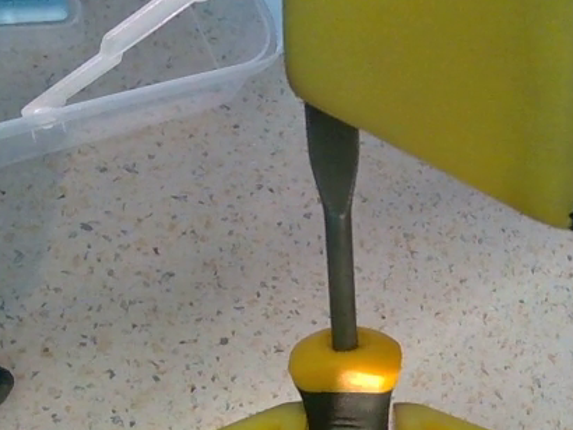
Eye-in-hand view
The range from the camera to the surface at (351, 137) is 8 centimeters.
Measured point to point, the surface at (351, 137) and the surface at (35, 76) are 21 centimeters apart.
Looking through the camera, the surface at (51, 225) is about 23 centimeters away.
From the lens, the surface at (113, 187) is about 24 centimeters away.
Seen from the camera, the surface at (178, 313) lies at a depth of 23 centimeters.
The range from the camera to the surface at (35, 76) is 25 centimeters.
